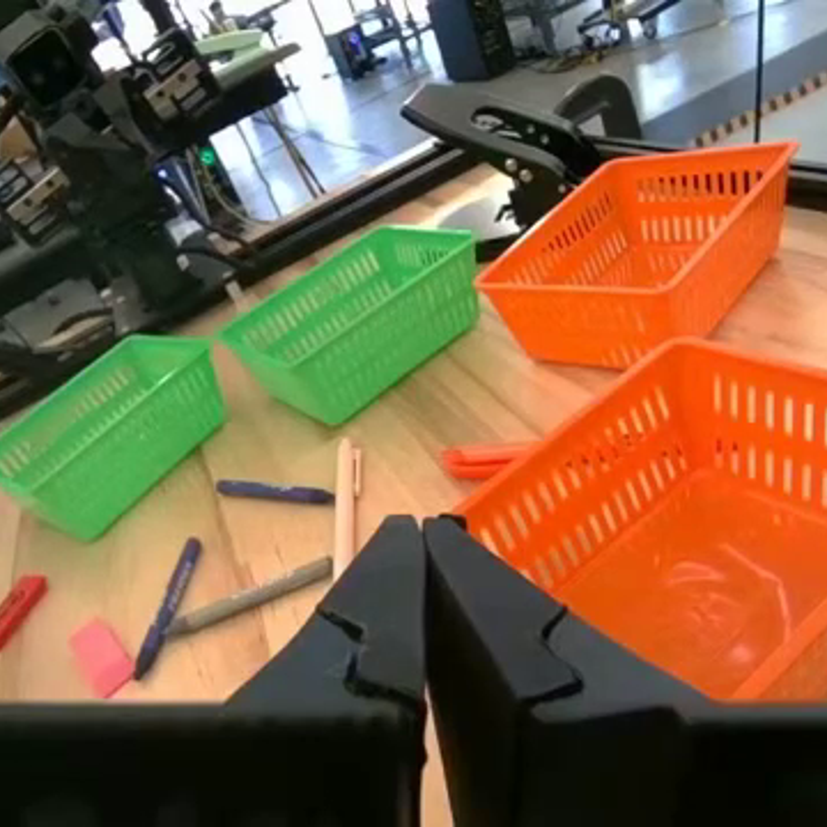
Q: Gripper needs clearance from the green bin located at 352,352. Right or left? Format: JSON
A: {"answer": "right"}
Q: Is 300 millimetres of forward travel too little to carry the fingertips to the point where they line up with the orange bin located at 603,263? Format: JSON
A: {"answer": true}
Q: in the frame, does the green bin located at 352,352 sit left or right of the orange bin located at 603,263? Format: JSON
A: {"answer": "left"}
